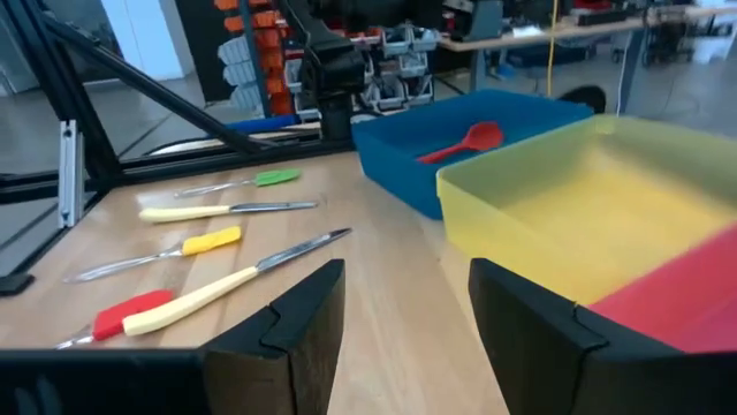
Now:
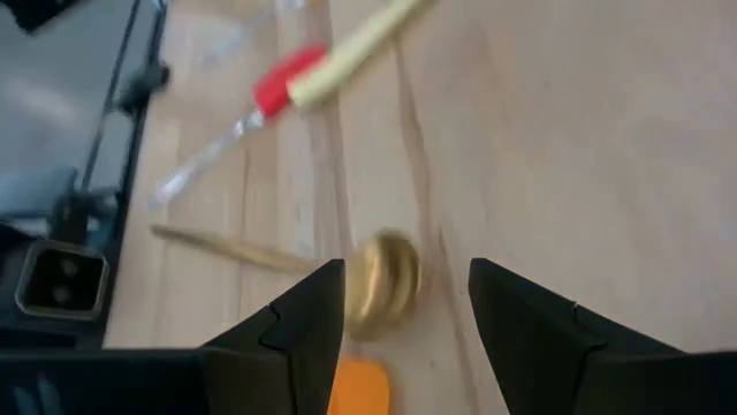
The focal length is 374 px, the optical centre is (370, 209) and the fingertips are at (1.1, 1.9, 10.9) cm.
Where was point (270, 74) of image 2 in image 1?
[116, 307]
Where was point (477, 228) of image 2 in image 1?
out of view
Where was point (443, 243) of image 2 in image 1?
out of view
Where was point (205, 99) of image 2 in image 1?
[49, 313]
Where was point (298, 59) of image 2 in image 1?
[146, 300]
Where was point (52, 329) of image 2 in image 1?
out of view
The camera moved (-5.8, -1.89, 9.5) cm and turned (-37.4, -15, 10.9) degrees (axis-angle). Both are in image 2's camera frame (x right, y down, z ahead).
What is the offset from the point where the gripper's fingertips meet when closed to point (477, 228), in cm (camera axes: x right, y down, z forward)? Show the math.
Same point in image 1: out of view, so can't triangulate
Estimated depth ≈ 17.2 cm
Right of the camera = (x − centre x) × depth / focal length = (477 − 370) × 17.2 / 374 = 4.9 cm
Down from the camera = (y − centre y) × depth / focal length = (228 − 209) × 17.2 / 374 = 0.9 cm
From the fingertips = (right, down, depth) − fingertips = (4.9, 0.9, 17.2) − (1.1, 1.9, 10.9) = (3.8, -1.0, 6.3) cm
Between the fingers? no
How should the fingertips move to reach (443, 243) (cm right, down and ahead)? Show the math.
Same point in image 1: out of view, so can't triangulate
Estimated depth ≈ 17.6 cm
Right of the camera = (x − centre x) × depth / focal length = (443 − 370) × 17.6 / 374 = 3.4 cm
Down from the camera = (y − centre y) × depth / focal length = (243 − 209) × 17.6 / 374 = 1.6 cm
From the fingertips = (right, down, depth) − fingertips = (3.4, 1.6, 17.6) − (1.1, 1.9, 10.9) = (2.3, -0.3, 6.7) cm
Between the fingers? no
